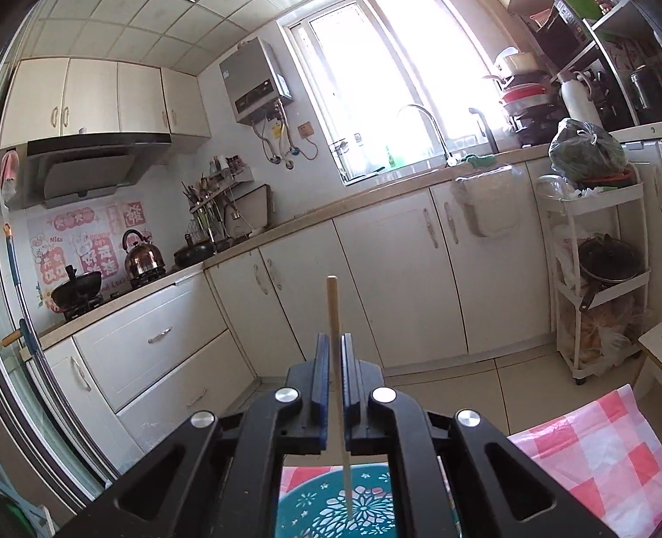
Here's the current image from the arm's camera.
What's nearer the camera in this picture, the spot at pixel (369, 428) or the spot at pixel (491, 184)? The spot at pixel (369, 428).
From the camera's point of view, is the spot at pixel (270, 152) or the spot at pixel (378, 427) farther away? The spot at pixel (270, 152), I'd say.
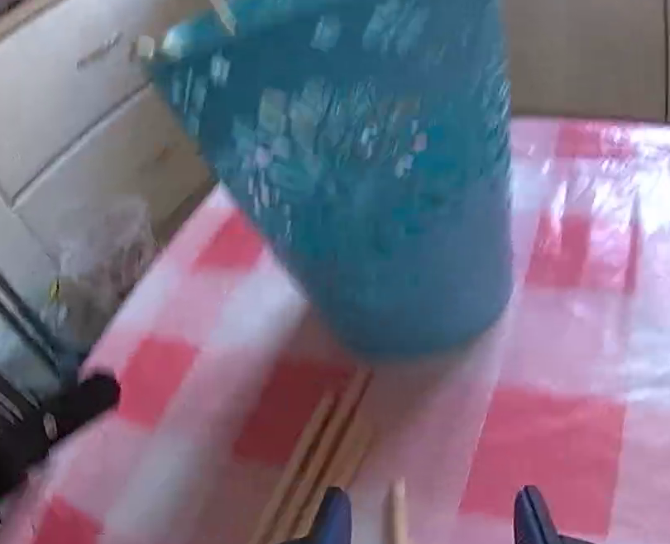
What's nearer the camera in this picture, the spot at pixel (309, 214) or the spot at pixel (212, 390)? The spot at pixel (309, 214).
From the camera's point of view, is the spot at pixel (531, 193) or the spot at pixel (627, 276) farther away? The spot at pixel (531, 193), I'd say.
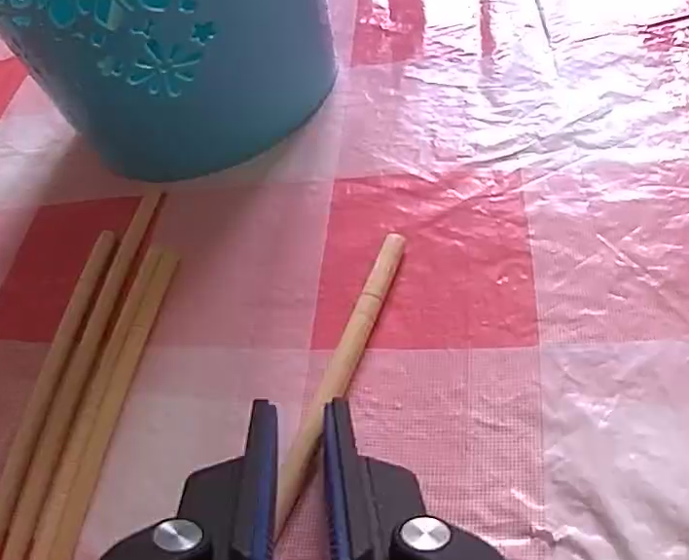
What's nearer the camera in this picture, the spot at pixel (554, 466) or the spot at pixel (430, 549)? The spot at pixel (430, 549).
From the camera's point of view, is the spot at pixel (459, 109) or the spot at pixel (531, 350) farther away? The spot at pixel (459, 109), I'd say.
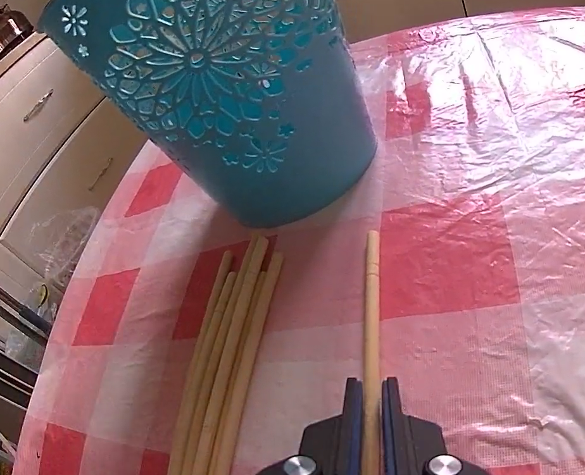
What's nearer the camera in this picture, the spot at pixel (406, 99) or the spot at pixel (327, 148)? The spot at pixel (327, 148).
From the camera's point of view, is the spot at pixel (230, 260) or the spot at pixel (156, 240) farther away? The spot at pixel (156, 240), I'd say.
